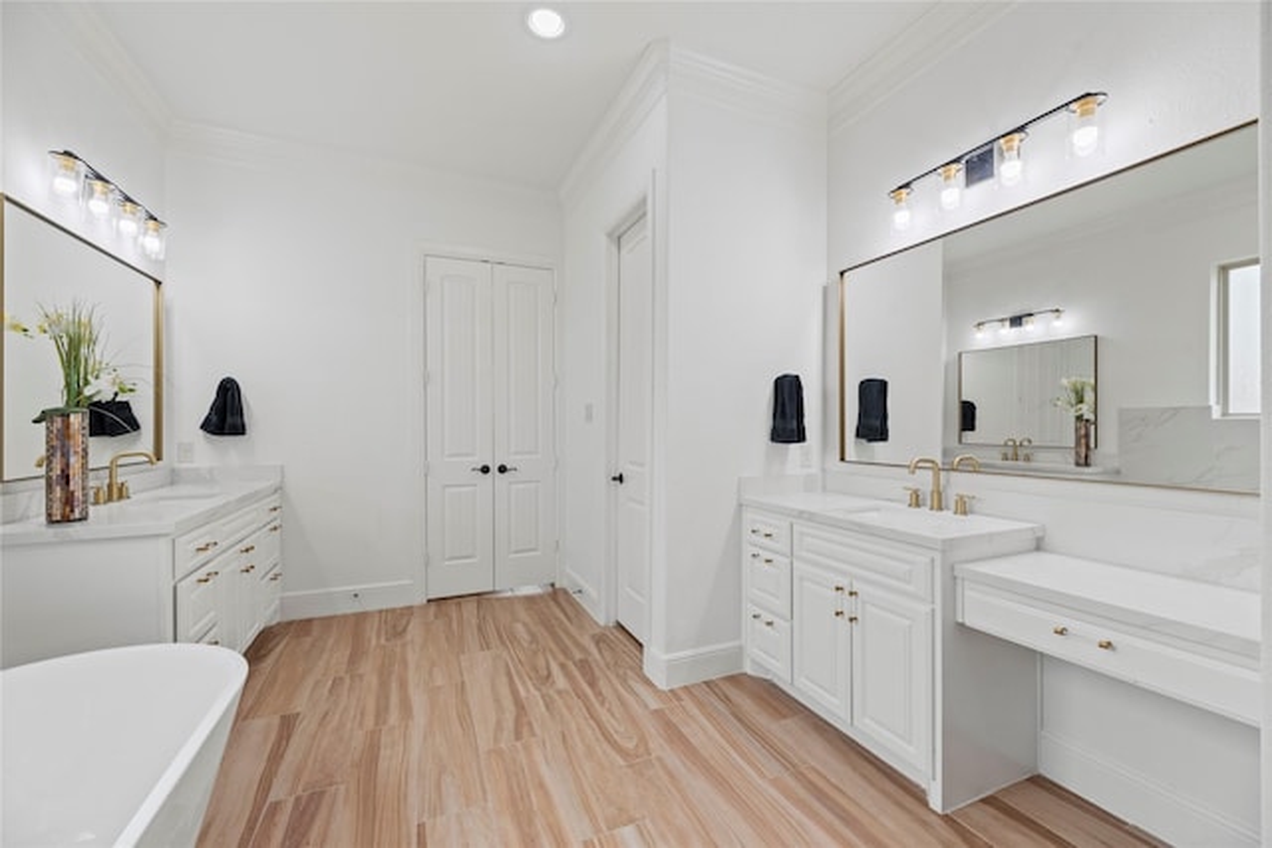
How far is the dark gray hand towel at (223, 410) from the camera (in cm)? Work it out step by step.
Edge pixels: (226, 376), (226, 437)
Real size ≈ 35.1 cm
Apparent size = 437 − 376 = 61 px
Focal length ≈ 540 px
Depth = focal length × real size / apparent size = 540 × 35.1 / 61 = 310.7 cm
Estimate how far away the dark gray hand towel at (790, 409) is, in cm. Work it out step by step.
Edge pixels: (788, 373), (788, 445)
Real size ≈ 35.8 cm
Apparent size = 445 − 373 = 72 px
Depth = focal length × real size / apparent size = 540 × 35.8 / 72 = 268.5 cm
